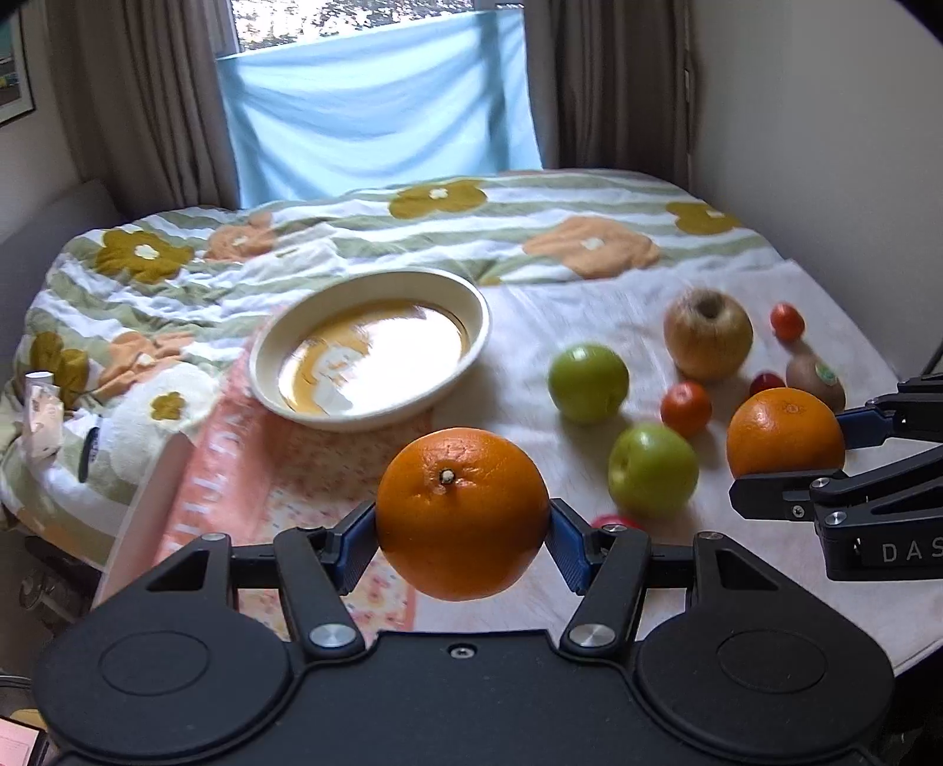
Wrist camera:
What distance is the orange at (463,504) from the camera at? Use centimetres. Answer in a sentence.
The orange at (463,504) appears at a camera distance of 12.1 centimetres.
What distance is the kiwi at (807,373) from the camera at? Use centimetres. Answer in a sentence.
The kiwi at (807,373) appears at a camera distance of 26.3 centimetres.
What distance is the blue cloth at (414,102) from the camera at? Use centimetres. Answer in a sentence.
The blue cloth at (414,102) appears at a camera distance of 127.3 centimetres.
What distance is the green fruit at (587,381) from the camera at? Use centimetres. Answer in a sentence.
The green fruit at (587,381) appears at a camera distance of 26.9 centimetres.
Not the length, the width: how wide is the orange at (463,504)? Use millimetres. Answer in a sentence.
A gripper closing on the orange at (463,504) needs an opening of about 52 millimetres.
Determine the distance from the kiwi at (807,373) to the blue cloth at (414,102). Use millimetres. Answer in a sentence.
Between the kiwi at (807,373) and the blue cloth at (414,102), the distance is 1531 millimetres.
